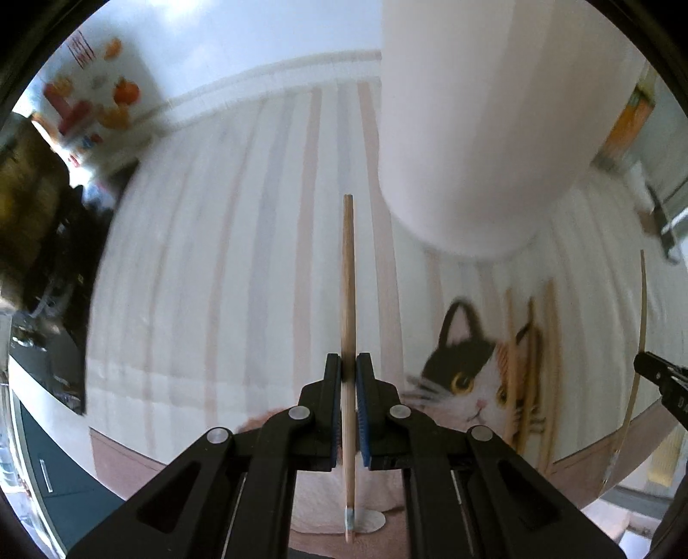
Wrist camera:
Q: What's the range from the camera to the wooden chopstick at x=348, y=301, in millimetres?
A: 127 millimetres
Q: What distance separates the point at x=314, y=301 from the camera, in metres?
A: 0.194 metres
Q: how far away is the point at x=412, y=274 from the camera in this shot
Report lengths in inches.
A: 7.6 inches
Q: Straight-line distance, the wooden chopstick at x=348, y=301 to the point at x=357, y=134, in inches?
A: 8.3 inches
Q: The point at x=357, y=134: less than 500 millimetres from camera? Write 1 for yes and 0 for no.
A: 1
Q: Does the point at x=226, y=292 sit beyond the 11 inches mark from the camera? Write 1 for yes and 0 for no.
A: 0
